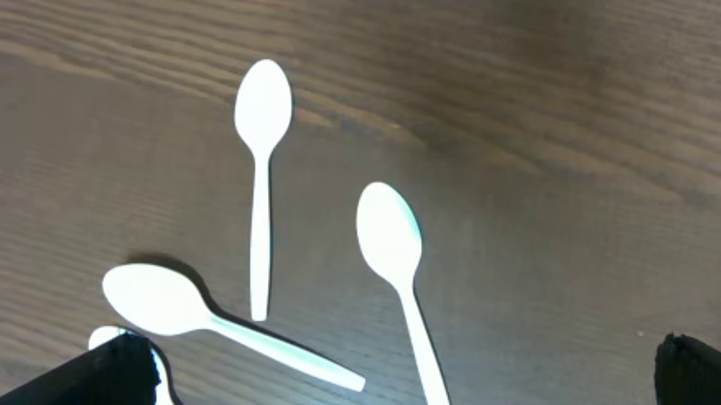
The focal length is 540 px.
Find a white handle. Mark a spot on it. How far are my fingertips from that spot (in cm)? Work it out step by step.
Where the fingertips would meet: pixel (393, 364), depth ≈ 9.5 cm
White handle: pixel (280, 349), depth ≈ 32.3 cm
Ahead = object depth − fingertip depth = 32.3 − 9.5 = 22.8 cm
Right of the fingertips ≈ -7.1 cm
Down from the fingertips ≈ 7.2 cm
Total distance = √(ahead² + right² + down²) = √(22.8² + (-7.1)² + 7.2²) = 24.9 cm
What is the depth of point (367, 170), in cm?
34.1
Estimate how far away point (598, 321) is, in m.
0.317
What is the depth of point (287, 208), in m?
0.339
